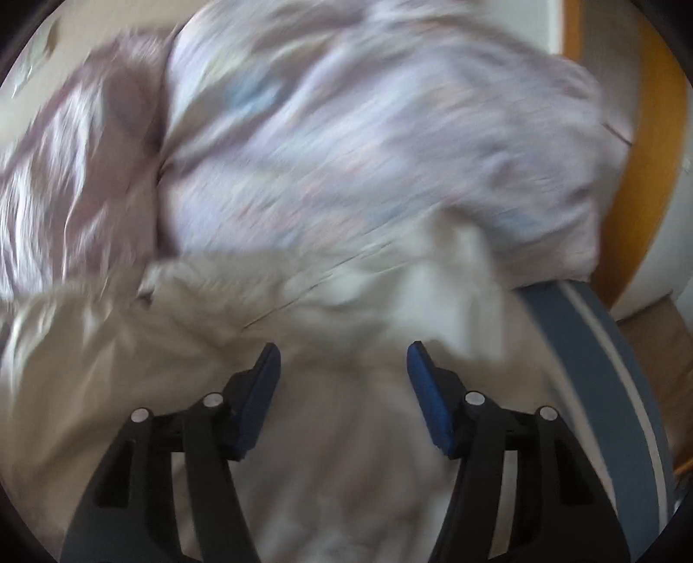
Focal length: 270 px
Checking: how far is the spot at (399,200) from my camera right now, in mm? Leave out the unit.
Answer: 172
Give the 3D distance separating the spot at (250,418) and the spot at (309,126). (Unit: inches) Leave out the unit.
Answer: 7.6
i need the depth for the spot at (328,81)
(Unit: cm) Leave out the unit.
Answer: 15.1
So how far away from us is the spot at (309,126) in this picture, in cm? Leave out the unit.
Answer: 17.6
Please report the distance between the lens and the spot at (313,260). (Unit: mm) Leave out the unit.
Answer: 187
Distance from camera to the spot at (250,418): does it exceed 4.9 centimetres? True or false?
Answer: True.
